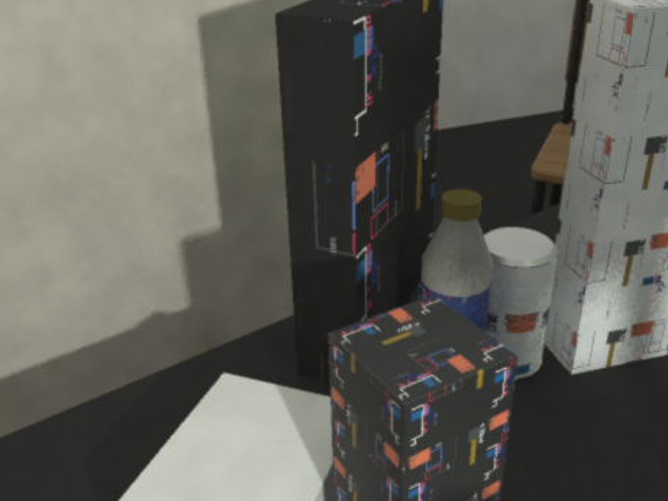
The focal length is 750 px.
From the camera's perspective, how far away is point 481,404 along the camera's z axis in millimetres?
368

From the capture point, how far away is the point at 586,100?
0.581m

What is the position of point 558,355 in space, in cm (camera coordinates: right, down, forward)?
(20.5, 9.6, 67.8)

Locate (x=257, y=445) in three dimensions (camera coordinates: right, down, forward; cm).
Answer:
(-5.1, 13.0, 49.8)

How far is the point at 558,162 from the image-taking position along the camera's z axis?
77.60 inches

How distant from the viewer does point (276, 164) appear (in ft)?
3.393

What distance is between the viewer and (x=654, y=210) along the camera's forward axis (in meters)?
0.597

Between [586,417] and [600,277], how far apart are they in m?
0.117

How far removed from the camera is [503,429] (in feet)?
1.271

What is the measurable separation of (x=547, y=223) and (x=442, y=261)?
390mm

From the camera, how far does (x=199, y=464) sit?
1.590 ft

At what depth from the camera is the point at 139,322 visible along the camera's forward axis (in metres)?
0.997
